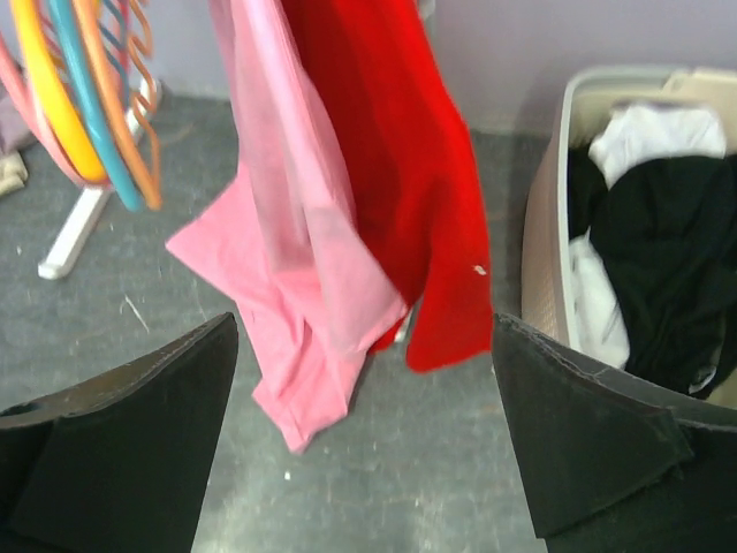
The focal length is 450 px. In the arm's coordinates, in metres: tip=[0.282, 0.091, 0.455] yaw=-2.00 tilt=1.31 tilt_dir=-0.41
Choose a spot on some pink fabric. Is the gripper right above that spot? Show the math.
Pink fabric: pixel (278, 242)
Going straight down, the gripper lands at: (389, 438)
Offset right in the picture ≈ -0.109 m
Offset up in the picture ≈ 0.179 m
Picture right, in the arm's axes = (cos(yaw), sin(yaw)) = (cos(-2.00), sin(-2.00)) = (-0.416, -0.909)
Picture up, in the arm's axes = (-sin(yaw), cos(yaw)) = (0.909, -0.416)
Move = offset right × picture right + offset up × picture up = -0.109 × (-0.416, -0.909) + 0.179 × (0.909, -0.416) = (0.208, 0.025) m
New position = tip + move = (0.282, 0.091) + (0.208, 0.025) = (0.490, 0.116) m
Length of the move = √(0.208² + 0.025²) = 0.209 m
Lined up (within 0.02 m)? 0.209 ≥ 0.02, so no
